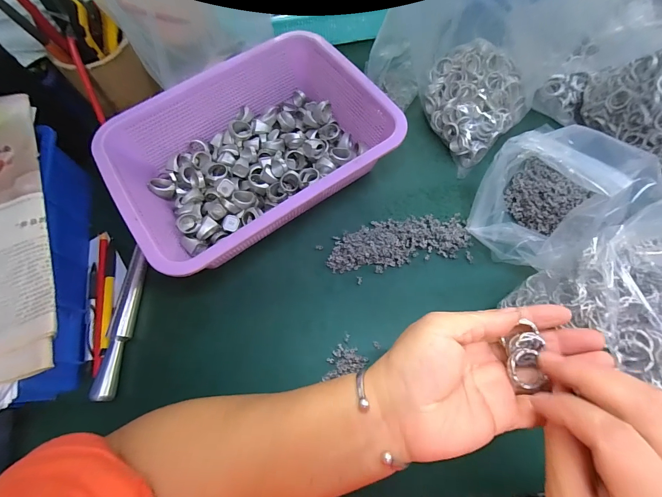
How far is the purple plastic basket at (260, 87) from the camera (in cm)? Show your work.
Edge pixels: (122, 217), (367, 77)
Real size ~ 34.1 cm
Apparent size = sqrt((367 - 122)**2 + (217 - 77)**2) = 282 px
Focal length ~ 330 px
Distance from the camera = focal length * real size / apparent size = 330 * 34.1 / 282 = 39.9 cm
